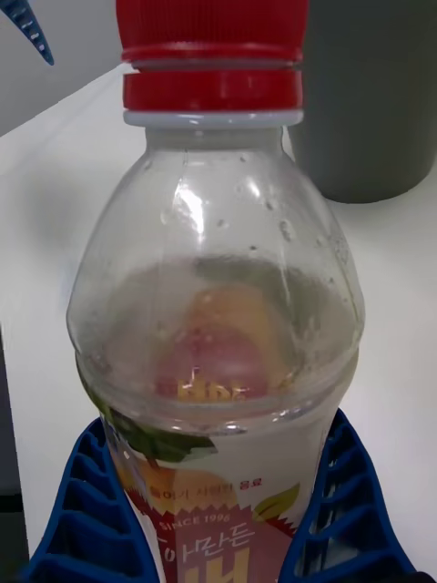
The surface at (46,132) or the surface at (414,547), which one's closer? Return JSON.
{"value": "surface at (414,547)"}
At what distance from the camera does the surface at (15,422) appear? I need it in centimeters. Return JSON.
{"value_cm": 37.1}
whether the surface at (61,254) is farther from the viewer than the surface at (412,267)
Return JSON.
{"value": true}
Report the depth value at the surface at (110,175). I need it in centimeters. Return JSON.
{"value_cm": 56.3}
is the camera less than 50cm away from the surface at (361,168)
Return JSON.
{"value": true}
